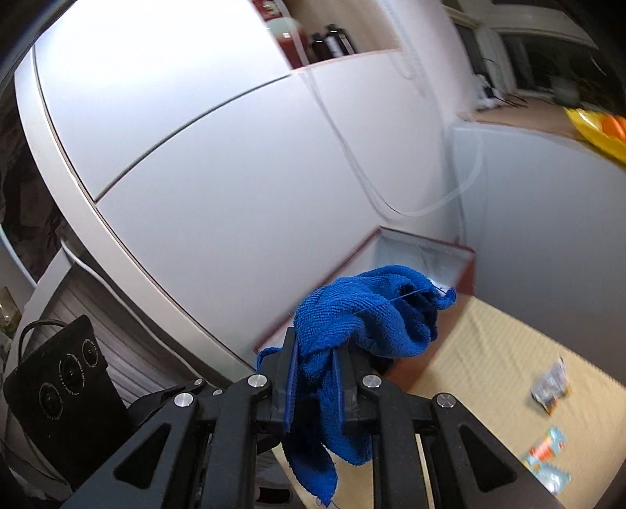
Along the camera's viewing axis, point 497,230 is 0.48 metres out.
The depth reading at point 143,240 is 0.23 metres.
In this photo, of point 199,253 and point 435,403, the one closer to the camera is point 435,403.
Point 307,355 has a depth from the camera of 0.10 metres.
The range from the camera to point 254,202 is 0.29 metres.
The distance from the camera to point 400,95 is 0.34 metres.
